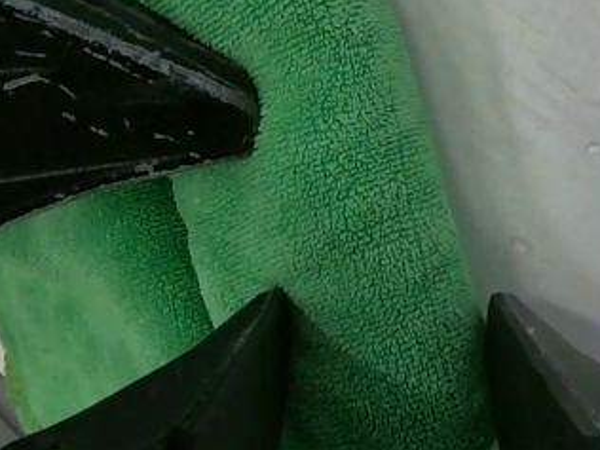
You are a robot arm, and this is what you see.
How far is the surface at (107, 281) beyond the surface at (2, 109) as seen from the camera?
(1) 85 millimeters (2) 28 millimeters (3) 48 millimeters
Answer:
3
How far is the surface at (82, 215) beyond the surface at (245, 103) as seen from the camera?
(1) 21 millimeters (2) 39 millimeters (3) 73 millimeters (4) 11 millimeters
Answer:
2
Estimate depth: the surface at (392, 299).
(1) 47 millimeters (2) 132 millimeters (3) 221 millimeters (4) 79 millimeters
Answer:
2
